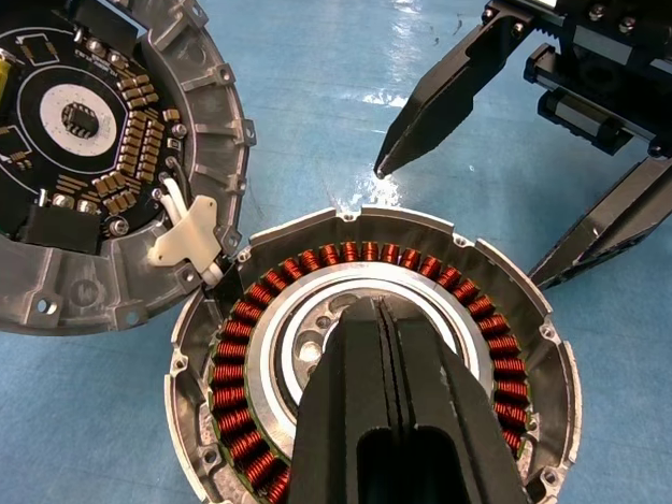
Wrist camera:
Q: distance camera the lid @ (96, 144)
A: 96 mm
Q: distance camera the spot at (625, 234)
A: 119 mm
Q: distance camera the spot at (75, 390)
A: 126 mm
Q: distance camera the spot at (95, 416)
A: 122 mm
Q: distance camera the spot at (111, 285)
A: 91 mm
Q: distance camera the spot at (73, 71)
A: 94 mm
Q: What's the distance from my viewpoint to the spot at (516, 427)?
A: 96 mm
